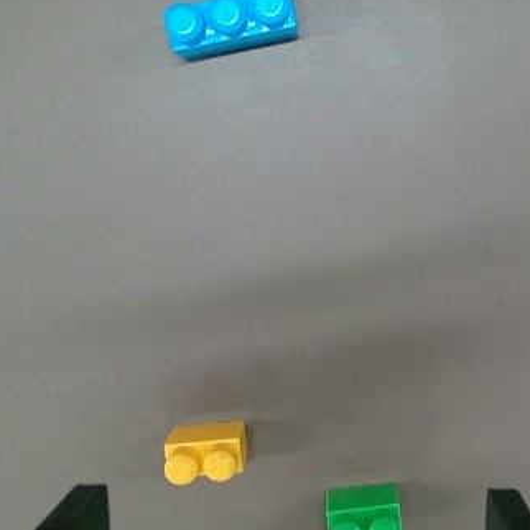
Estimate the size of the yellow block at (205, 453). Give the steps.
Actual size ≈ 6.6 cm
Opposite edges: (165, 456), (247, 450)
Size in pixels = √((247 − 165)² + (456 − 450)²) = 82 px
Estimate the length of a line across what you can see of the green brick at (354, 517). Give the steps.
Actual size ≈ 6.3 cm
Opposite edges: (326, 521), (400, 513)
Size in pixels = √((400 − 326)² + (521 − 513)²) = 74 px
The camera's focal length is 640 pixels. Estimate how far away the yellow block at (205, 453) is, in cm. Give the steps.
Distance = focal length × actual size / size in pixels = 640 × 6.6 / 82 = 51.5 cm
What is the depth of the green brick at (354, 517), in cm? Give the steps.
Distance = focal length × actual size / size in pixels = 640 × 6.3 / 74 = 54.5 cm
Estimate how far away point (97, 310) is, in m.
0.54
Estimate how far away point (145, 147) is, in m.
0.52
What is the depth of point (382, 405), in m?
0.56
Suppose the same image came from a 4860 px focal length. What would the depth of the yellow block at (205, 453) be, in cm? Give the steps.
Distance = focal length × actual size / size in pixels = 4860 × 6.6 / 82 = 391.2 cm
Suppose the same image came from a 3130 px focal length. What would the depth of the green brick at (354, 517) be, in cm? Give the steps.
Distance = focal length × actual size / size in pixels = 3130 × 6.3 / 74 = 266.5 cm
